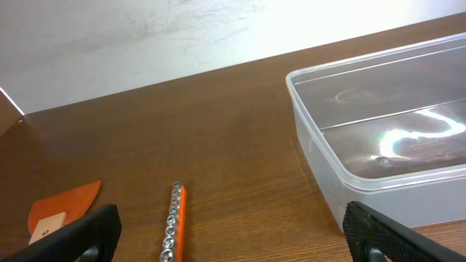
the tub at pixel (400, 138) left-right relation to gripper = right
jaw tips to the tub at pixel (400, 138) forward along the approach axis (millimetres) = 204
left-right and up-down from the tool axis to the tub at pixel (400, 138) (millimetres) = right: 220, down: 72
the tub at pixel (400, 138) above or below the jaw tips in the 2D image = above
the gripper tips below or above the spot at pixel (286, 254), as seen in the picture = above
